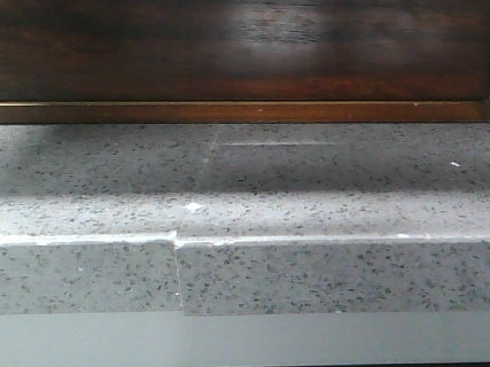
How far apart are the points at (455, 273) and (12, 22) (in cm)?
27.7
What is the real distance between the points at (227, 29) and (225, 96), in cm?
4.1
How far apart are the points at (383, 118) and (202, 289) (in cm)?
15.2
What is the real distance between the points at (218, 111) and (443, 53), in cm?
13.9
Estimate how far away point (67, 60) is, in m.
0.332
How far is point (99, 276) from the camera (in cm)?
24.6
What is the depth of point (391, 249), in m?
0.238
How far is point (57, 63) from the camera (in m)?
0.333
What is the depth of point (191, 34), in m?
0.325
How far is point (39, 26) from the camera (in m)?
0.325
